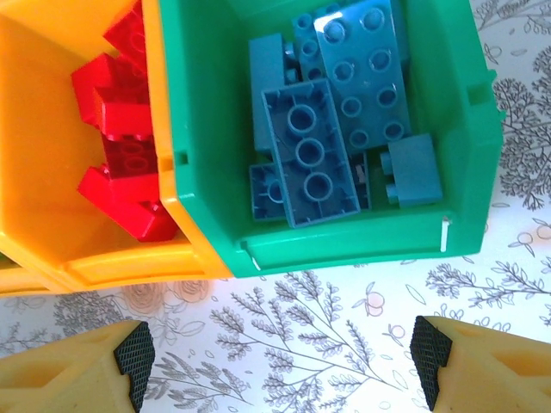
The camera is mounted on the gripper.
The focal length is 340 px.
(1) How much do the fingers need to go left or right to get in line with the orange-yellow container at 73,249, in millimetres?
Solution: Left by 132 mm
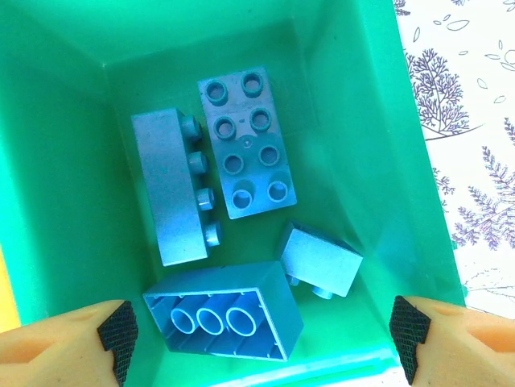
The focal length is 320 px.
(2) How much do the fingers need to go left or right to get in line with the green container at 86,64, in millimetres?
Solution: Left by 80 mm
